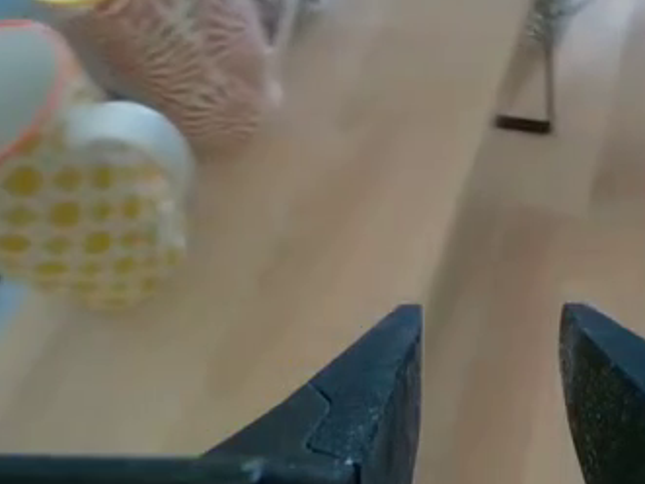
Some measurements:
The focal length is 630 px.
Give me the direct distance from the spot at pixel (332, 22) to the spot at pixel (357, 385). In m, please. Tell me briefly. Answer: About 0.331 metres apart.
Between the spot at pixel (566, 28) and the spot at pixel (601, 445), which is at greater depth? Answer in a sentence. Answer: I'd go with the spot at pixel (566, 28).
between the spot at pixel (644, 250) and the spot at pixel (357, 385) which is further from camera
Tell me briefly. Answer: The spot at pixel (644, 250), I'd say.
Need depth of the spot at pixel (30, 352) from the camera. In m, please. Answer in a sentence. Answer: The spot at pixel (30, 352) sits about 0.317 metres away.
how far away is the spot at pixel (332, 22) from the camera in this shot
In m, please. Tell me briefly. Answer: 0.372 metres or so.
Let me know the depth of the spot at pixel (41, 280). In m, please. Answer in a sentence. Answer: The depth is 0.266 metres.
